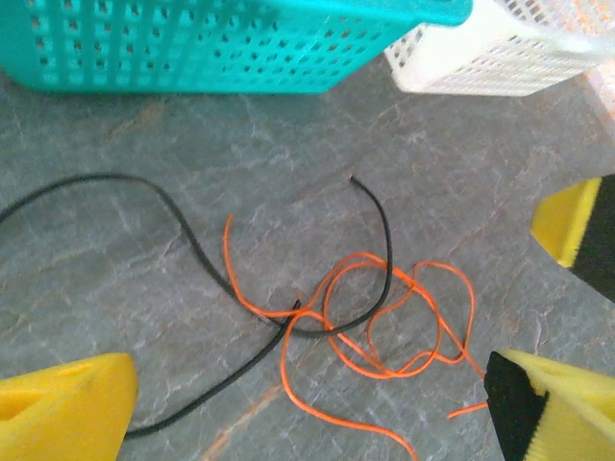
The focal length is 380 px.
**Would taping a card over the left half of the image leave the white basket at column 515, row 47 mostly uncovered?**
yes

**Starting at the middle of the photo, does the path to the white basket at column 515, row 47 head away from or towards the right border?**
towards

